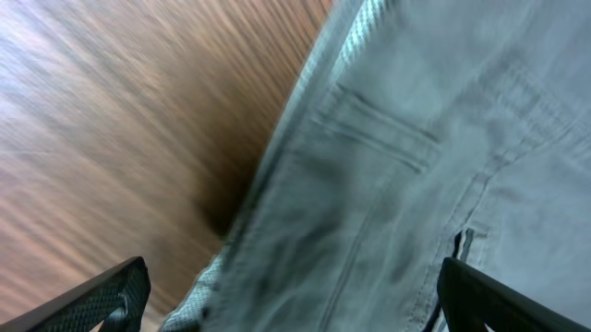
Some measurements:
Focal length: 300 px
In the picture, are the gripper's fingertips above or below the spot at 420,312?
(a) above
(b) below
a
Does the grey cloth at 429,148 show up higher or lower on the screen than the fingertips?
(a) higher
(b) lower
a
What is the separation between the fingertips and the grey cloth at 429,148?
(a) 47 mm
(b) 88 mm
b
